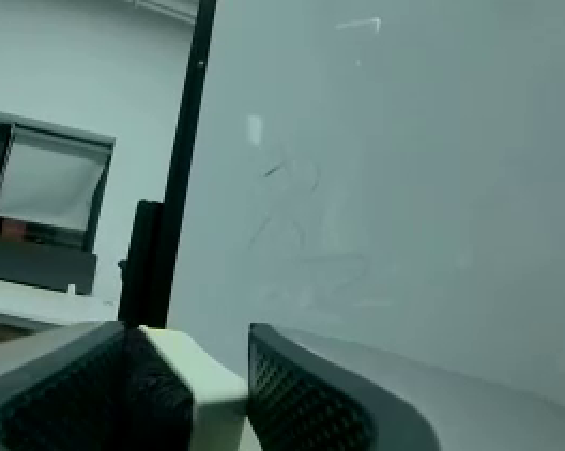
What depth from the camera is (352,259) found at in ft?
0.536

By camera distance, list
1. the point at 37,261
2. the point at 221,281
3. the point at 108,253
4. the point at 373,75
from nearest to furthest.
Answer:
the point at 373,75
the point at 221,281
the point at 37,261
the point at 108,253

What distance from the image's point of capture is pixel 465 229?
143 millimetres

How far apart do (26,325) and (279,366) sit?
4.827 ft

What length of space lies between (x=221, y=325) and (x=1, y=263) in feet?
6.456

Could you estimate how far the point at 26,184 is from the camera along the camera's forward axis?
175.1 cm

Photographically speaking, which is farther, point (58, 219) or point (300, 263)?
point (58, 219)

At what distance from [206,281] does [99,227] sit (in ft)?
6.491

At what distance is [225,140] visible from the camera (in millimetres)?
211

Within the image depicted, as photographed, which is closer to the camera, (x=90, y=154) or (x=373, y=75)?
(x=373, y=75)

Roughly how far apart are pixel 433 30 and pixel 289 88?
0.089 metres

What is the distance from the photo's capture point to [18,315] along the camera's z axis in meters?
1.040

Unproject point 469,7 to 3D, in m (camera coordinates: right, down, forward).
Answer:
(0.108, -0.110, 0.149)

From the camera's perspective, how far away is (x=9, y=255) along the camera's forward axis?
1.439 meters

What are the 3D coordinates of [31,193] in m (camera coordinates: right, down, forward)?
(-1.696, -0.171, 1.774)

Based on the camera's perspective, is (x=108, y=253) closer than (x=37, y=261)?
No

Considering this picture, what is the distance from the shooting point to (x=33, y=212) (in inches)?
70.88

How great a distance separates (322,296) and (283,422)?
8.7 cm

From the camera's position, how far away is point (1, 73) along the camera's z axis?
1426 mm

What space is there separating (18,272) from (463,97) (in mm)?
2079

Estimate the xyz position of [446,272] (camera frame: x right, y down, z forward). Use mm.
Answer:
(72, 21, 144)

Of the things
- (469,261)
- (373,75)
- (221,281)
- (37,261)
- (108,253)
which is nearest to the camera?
(469,261)

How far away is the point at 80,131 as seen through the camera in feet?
5.759
